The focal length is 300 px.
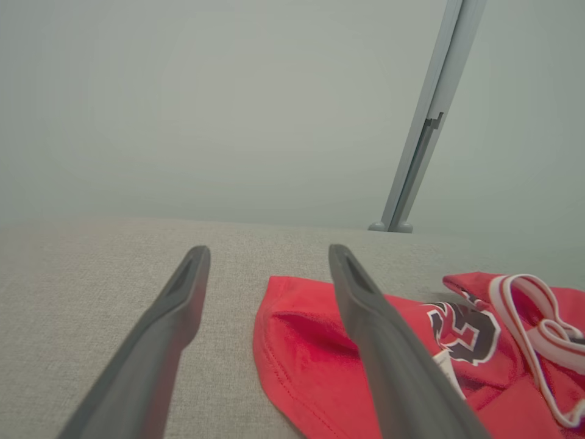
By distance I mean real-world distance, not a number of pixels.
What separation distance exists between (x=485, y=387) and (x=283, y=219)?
0.568 metres

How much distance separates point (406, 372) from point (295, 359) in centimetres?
16.1

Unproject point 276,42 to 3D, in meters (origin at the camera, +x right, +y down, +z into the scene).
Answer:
(-0.030, -0.321, 0.553)

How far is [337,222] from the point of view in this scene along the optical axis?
74.4 cm

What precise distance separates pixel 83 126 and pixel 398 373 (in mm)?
701

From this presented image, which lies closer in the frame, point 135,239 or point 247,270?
point 247,270

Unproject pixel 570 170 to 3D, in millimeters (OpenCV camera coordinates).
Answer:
(671, -119, 740)

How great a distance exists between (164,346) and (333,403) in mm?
155

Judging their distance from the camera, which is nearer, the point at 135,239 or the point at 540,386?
the point at 540,386

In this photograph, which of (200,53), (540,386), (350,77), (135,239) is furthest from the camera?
(350,77)

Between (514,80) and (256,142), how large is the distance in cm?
54.5

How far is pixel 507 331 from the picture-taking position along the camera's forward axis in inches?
8.00

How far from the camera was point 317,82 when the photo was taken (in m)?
0.593

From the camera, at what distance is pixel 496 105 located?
65.6 cm

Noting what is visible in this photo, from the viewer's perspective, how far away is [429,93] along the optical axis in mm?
632

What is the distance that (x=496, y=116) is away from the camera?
66.7 centimetres

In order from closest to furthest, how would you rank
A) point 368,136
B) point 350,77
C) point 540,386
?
1. point 540,386
2. point 350,77
3. point 368,136

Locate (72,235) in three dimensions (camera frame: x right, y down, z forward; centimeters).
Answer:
(-26.2, 1.8, 33.5)

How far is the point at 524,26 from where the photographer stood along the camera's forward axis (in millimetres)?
587

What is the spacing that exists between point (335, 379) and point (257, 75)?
544mm

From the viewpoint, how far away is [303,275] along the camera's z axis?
30.6cm

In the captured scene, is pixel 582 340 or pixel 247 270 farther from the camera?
pixel 247 270

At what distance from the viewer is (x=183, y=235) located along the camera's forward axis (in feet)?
1.187
